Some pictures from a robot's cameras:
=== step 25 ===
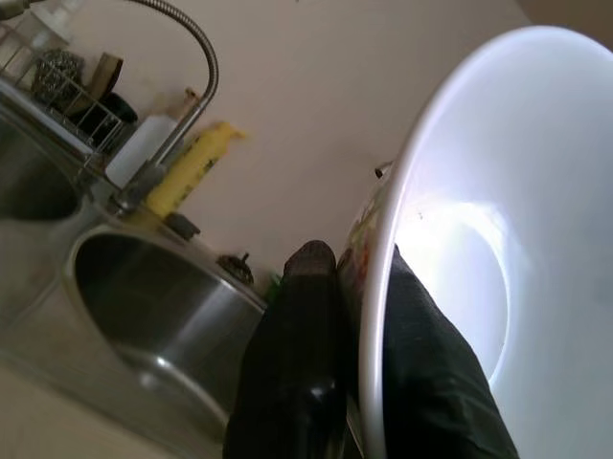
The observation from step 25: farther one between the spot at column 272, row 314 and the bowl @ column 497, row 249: The bowl @ column 497, row 249.
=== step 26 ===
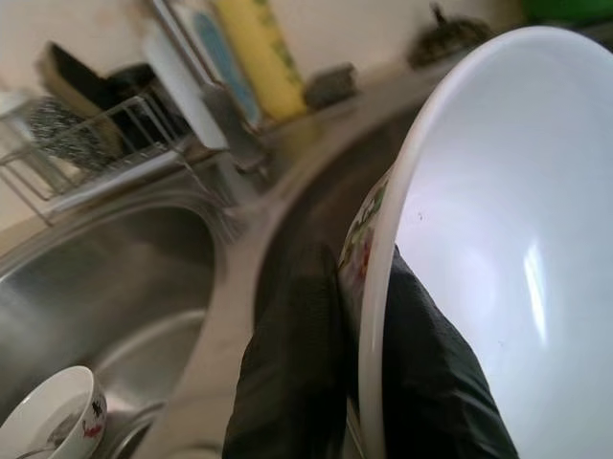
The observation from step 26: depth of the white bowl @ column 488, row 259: 138mm.
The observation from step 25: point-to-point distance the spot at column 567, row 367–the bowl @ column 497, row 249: 49mm.
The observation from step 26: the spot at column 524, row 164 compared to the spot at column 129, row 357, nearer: The spot at column 524, row 164.
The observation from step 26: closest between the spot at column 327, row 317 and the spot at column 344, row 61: The spot at column 327, row 317.
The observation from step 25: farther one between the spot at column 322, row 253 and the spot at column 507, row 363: The spot at column 507, row 363.
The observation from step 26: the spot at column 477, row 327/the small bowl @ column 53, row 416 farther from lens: The small bowl @ column 53, row 416.
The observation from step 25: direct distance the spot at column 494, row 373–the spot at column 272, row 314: 118mm.
